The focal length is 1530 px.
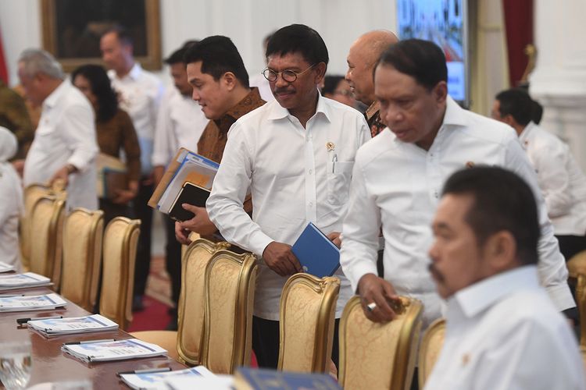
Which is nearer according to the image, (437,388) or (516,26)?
(437,388)

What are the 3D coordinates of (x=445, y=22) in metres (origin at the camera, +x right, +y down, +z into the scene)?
(0.94, -1.07, 9.49)

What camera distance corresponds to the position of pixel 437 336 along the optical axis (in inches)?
141

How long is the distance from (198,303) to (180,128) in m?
4.55

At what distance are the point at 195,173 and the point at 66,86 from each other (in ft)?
13.4

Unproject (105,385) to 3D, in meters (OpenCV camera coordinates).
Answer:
(-0.48, 0.49, 3.90)

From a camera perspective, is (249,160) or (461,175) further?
(249,160)

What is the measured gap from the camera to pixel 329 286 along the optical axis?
4428 millimetres

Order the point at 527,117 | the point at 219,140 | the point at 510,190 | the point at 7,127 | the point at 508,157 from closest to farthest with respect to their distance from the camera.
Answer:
the point at 510,190, the point at 508,157, the point at 219,140, the point at 527,117, the point at 7,127

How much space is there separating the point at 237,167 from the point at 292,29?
52 cm

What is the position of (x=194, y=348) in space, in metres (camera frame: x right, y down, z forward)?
(-0.37, 0.58, 5.76)

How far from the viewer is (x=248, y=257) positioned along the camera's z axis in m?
5.13

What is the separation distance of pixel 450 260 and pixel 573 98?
7265 mm

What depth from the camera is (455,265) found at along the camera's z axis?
2.73 metres

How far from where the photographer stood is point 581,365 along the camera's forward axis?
2.62 meters

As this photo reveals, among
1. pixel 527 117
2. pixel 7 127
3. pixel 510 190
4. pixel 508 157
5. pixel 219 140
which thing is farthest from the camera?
pixel 7 127

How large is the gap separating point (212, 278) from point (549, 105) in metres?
5.37

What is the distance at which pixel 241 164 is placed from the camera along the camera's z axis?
5282mm

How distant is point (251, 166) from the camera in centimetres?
534

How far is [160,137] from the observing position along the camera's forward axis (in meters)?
10.5

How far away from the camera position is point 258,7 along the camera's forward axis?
15441 mm

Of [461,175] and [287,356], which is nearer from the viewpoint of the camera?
[461,175]

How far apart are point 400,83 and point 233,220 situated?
63.7 inches
